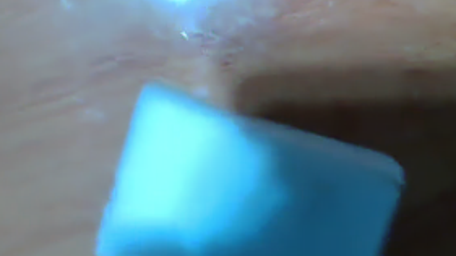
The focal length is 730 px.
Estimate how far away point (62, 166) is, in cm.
28.8
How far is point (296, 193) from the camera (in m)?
0.26
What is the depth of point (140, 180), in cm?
25.9
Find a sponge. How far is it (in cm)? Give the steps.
Location: (252, 196)
Opposite edges: (117, 171), (378, 253)
Apparent size = √((378 - 117)² + (253 - 171)²) = 274 px
Physical size ≈ 9.6 cm
Distance = focal length × physical size / apparent size = 730 × 9.6 / 274 = 25.6 cm
